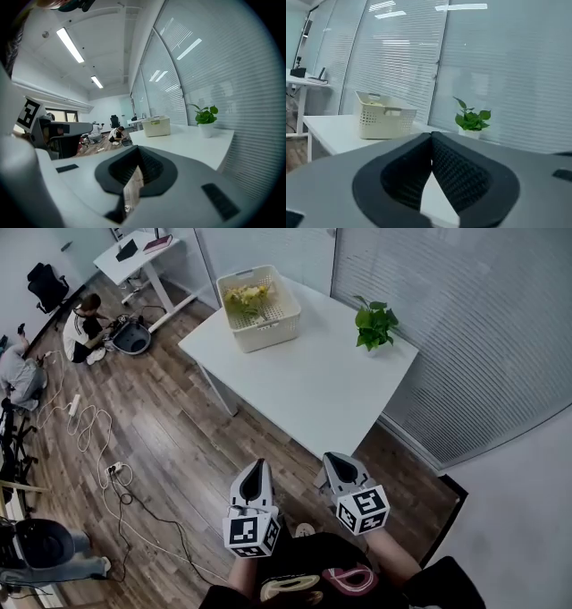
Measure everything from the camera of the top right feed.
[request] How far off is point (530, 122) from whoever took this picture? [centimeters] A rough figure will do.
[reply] 70 centimeters
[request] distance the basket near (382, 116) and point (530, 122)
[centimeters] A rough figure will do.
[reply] 76 centimeters
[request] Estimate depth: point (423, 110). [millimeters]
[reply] 971 millimeters
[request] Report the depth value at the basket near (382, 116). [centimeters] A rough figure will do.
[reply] 55 centimeters
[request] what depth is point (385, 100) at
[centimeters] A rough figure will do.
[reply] 88 centimeters
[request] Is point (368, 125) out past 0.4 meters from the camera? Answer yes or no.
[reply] yes
